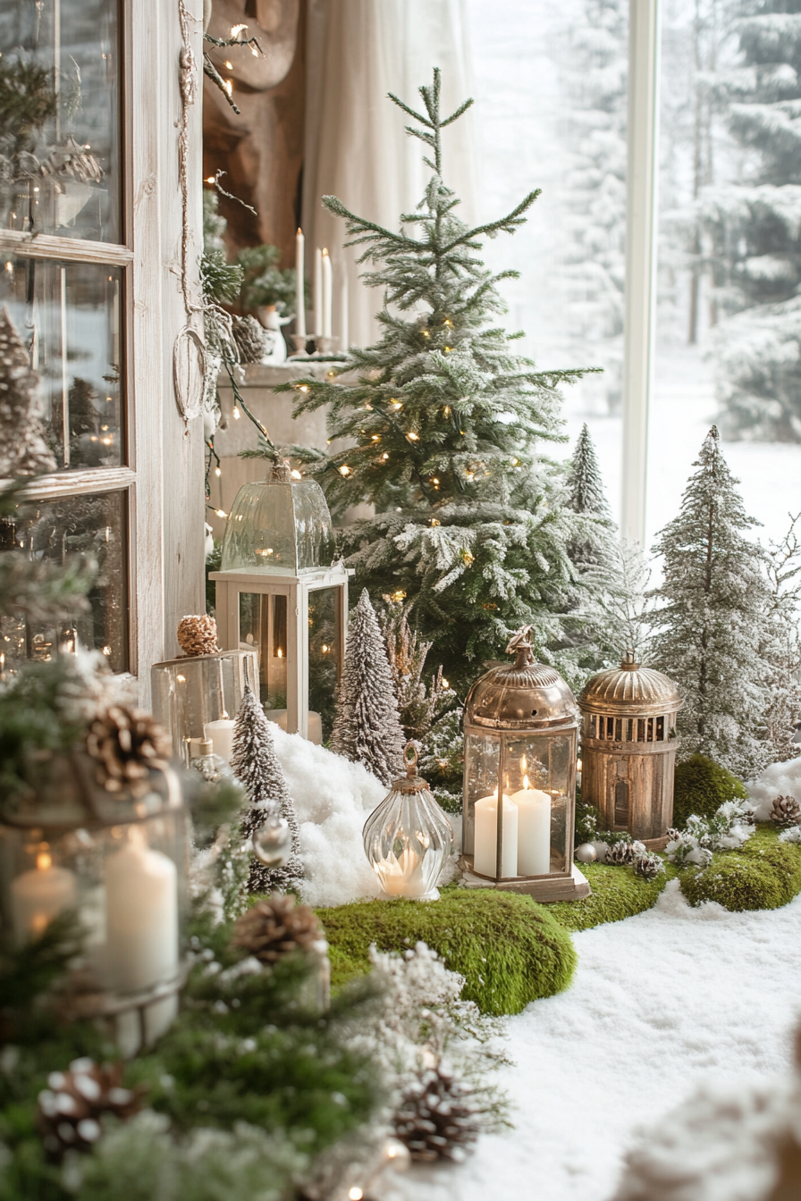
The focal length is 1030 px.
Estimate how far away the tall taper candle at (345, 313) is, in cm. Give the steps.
Opposite edges: (344, 265), (344, 351)
Physical size: about 25.8 cm
Size in the image = 351 - 265 = 86 px
Distance = focal length * physical size / size in the image = 1030 * 25.8 / 86 = 309.0 cm
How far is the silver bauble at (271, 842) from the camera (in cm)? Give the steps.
Opposite edges: (271, 816), (271, 868)
Physical size: about 5.8 cm
Size in the image = 868 - 816 = 52 px
Distance = focal length * physical size / size in the image = 1030 * 5.8 / 52 = 114.9 cm
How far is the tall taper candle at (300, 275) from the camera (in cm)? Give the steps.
Opposite edges: (300, 228), (300, 336)
Physical size: about 30.7 cm
Size in the image = 336 - 228 = 108 px
Distance = focal length * physical size / size in the image = 1030 * 30.7 / 108 = 292.8 cm
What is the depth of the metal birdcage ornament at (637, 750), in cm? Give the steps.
Opposite edges: (632, 653), (617, 831)
Physical size: about 36.0 cm
Size in the image = sqrt((632 - 617)^2 + (831 - 653)^2) = 179 px
Distance = focal length * physical size / size in the image = 1030 * 36.0 / 179 = 207.2 cm
